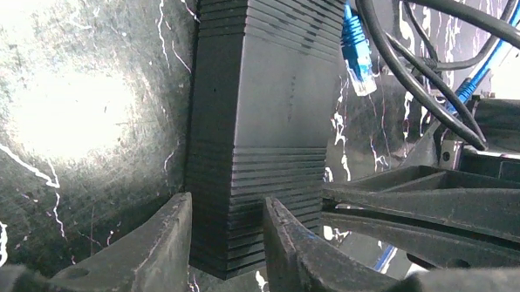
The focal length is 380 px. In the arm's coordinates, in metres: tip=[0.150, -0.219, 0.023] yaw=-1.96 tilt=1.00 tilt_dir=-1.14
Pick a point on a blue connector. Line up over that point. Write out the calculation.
Blue connector: pixel (355, 45)
Where the gripper would land: (226, 203)
Error right in the picture: about 0.101 m
Error up in the picture: about 0.066 m
Picture right, in the arm's axes = (cos(yaw), sin(yaw)) = (cos(-1.96), sin(-1.96)) = (-0.379, -0.925)
Picture up, in the arm's axes = (-sin(yaw), cos(yaw)) = (0.925, -0.379)
Move = error right * picture right + error up * picture up = 0.101 * (-0.379, -0.925) + 0.066 * (0.925, -0.379) = (0.023, -0.118) m
New position = tip + move = (0.150, -0.219) + (0.023, -0.118) = (0.173, -0.337) m
Length of the move = sqrt(0.023^2 + (-0.118)^2) = 0.120 m
Lined up before the move (within 0.02 m)? 0.120 >= 0.02, so no
